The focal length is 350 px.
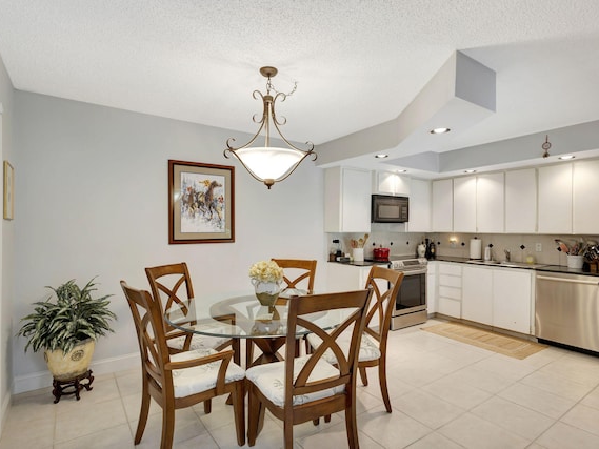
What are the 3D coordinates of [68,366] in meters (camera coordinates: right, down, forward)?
(-1.71, 1.05, 2.58)

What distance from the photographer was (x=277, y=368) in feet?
6.81

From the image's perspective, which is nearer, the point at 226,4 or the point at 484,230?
the point at 226,4

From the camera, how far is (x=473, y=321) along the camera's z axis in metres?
4.70

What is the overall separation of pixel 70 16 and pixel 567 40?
2681mm

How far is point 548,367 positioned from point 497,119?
7.99 ft

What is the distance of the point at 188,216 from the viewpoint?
3.54 m

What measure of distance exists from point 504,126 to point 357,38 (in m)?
2.45

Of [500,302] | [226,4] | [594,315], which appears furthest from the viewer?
[500,302]

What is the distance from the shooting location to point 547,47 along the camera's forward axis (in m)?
2.03

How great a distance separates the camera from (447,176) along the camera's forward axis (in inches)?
206

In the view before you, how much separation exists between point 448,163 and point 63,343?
477 centimetres

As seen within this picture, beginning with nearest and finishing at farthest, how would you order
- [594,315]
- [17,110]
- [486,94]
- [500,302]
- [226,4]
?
[226,4] → [486,94] → [17,110] → [594,315] → [500,302]

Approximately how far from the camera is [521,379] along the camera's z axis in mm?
3110

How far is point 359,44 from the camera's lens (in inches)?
80.6

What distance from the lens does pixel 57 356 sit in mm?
2535

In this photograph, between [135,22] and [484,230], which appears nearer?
[135,22]

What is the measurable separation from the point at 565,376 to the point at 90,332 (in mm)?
4030

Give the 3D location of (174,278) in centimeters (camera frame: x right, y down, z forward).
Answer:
(-124, 53, 345)

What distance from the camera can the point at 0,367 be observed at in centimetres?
223

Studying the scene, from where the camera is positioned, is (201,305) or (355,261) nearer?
(201,305)

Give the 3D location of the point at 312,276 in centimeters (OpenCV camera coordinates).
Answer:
(12, 49, 334)

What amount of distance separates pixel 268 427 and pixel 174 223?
80.6 inches
